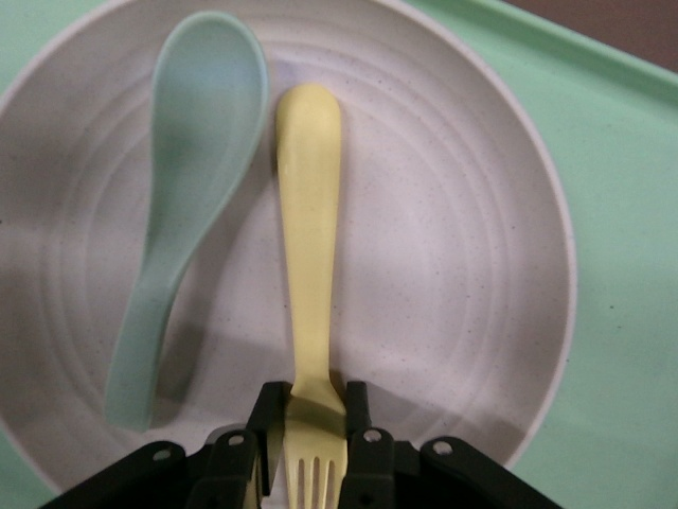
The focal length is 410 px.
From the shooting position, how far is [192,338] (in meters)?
0.16

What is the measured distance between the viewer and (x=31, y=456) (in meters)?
0.15

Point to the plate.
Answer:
[456,266]

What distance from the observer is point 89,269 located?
0.498 feet

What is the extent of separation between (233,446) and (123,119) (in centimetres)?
11.6

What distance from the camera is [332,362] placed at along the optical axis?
15.7 cm

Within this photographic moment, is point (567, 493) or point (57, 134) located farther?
point (567, 493)

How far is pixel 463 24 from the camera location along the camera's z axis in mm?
140

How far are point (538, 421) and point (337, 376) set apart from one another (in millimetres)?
80

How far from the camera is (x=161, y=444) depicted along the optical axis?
0.11 metres

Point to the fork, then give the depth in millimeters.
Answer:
(309, 244), 138 millimeters

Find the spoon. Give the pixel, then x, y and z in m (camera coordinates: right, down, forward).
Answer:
(192, 159), at (-0.052, -0.033, 0.141)

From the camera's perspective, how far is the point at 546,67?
0.14 m

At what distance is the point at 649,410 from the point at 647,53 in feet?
0.43

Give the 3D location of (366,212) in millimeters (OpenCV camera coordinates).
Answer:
(9, -16, 149)

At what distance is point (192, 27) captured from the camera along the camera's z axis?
13.1 centimetres

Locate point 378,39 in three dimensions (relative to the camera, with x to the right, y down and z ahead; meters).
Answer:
(0.012, -0.073, 0.137)

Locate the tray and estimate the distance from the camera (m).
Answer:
[625, 212], 0.148 m

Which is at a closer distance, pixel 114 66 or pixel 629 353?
pixel 114 66

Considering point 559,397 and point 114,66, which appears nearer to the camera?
point 114,66

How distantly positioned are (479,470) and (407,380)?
5.9 cm
